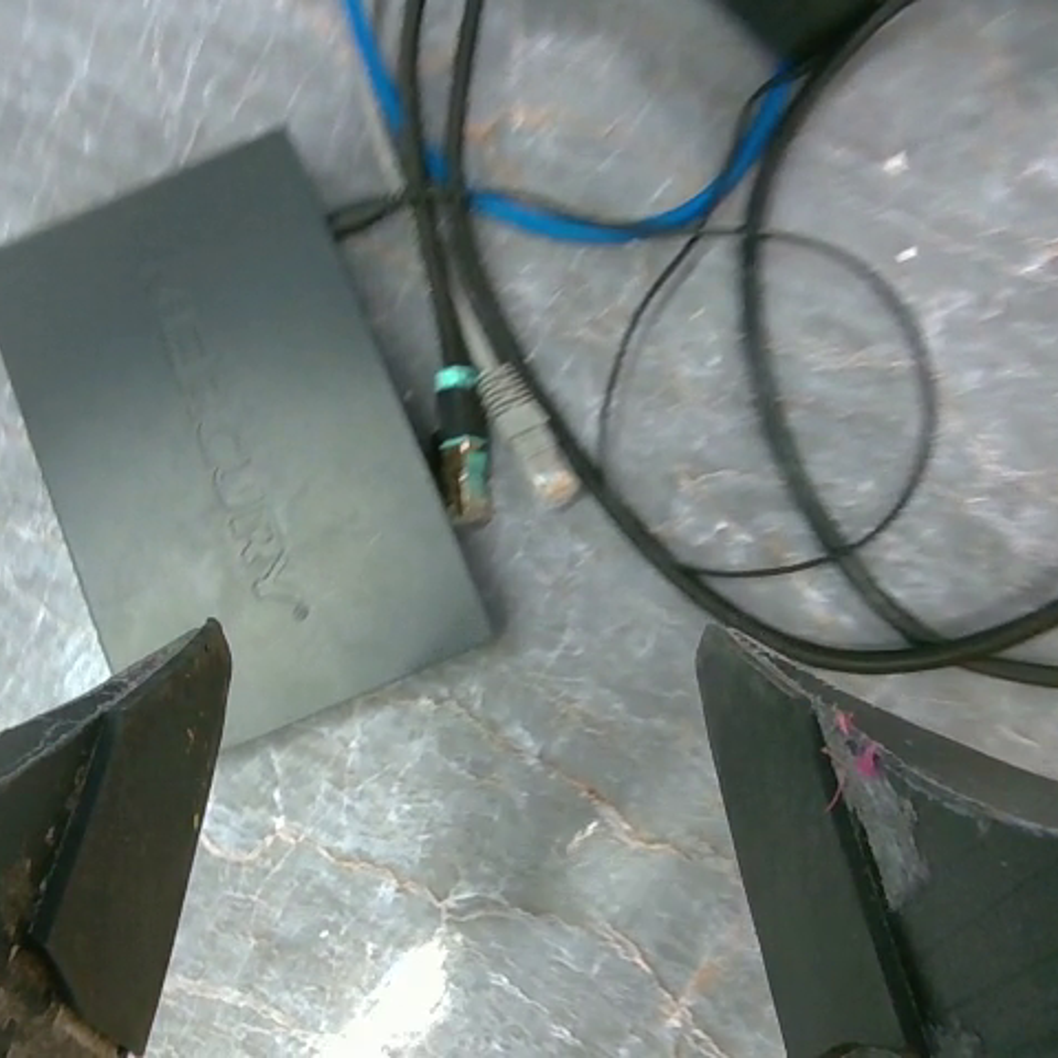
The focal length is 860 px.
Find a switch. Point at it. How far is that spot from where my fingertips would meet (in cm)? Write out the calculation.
Where the fingertips would meet: at (463, 651), depth ≈ 14.9 cm
Switch: at (203, 422), depth ≈ 23.8 cm
Ahead = object depth - fingertip depth = 23.8 - 14.9 = 8.9 cm
Right of the fingertips ≈ -7.3 cm
Down from the fingertips ≈ -5.1 cm
Total distance = √(ahead² + right² + down²) = √(8.9² + (-7.3)² + (-5.1)²) = 12.6 cm
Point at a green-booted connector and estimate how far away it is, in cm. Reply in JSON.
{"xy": [461, 452], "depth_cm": 24.8}
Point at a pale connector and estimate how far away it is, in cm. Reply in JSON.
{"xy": [538, 457], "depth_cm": 25.3}
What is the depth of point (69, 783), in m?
0.091
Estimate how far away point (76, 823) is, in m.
0.092
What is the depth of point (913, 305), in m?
0.255
